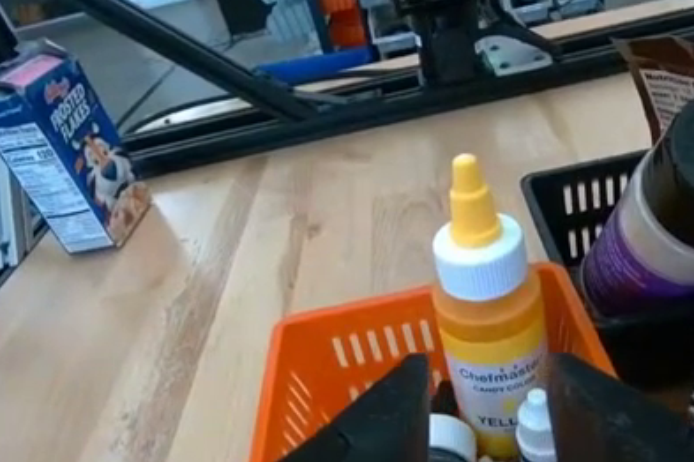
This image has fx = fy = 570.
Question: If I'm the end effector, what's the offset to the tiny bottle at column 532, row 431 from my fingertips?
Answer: Right: 0.021 metres, then down: 0.053 metres, then forward: 0.057 metres.

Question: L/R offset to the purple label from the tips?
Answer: Right: 0.058 metres.

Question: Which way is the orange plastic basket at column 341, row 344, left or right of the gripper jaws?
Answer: Left.

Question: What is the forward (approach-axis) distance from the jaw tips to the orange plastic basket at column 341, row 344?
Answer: 0.107 metres.

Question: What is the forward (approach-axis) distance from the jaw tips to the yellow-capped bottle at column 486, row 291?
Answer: 0.059 metres.

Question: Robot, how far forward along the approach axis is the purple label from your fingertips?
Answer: 0.095 metres.

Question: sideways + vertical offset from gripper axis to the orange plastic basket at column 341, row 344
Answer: Left: 0.046 metres, then down: 0.048 metres.

